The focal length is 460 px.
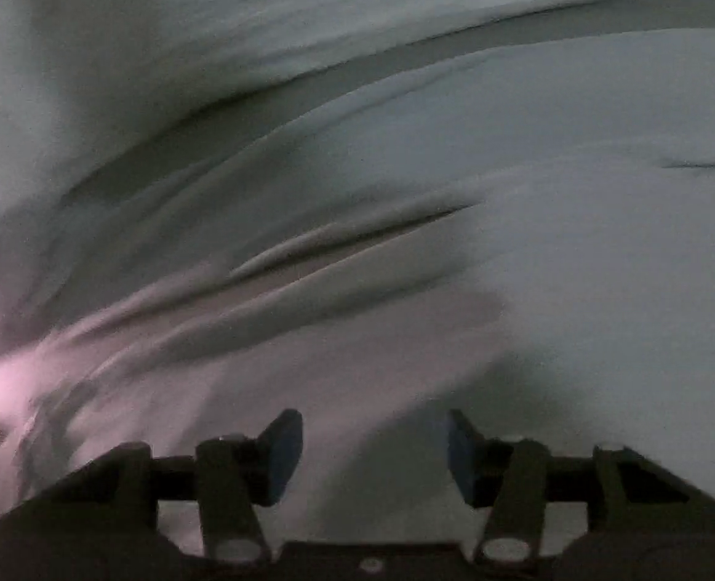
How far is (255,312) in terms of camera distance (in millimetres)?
311

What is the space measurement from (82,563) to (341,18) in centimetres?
59.7

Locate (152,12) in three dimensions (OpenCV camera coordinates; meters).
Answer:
(-0.290, -0.388, 0.508)

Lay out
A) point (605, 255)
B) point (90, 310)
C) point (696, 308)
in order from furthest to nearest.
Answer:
1. point (90, 310)
2. point (605, 255)
3. point (696, 308)

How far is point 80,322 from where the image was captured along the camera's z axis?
0.403 meters

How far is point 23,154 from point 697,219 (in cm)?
98.3

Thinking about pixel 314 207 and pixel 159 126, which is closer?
pixel 314 207

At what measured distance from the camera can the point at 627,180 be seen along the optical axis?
10.35 inches

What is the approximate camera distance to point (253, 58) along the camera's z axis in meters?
0.563

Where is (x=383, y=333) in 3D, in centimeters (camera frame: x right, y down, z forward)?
(1.5, 2.5, 26.3)

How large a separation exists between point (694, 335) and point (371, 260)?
0.665ft

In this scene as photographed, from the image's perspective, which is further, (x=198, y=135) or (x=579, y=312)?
(x=198, y=135)

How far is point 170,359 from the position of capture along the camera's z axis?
31.5 cm

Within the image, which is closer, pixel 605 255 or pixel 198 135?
pixel 605 255

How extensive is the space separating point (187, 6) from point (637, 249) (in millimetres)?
597

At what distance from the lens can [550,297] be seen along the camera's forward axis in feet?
0.770

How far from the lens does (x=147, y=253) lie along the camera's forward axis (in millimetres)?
427

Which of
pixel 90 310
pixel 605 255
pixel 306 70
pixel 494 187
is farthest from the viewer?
pixel 306 70

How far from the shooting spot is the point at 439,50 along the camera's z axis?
1.590ft

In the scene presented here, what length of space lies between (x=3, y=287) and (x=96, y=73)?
0.361 m

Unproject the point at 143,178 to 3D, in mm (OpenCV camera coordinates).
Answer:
(-297, -155, 573)

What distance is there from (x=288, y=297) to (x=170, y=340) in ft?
0.334

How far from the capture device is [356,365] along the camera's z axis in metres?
0.255
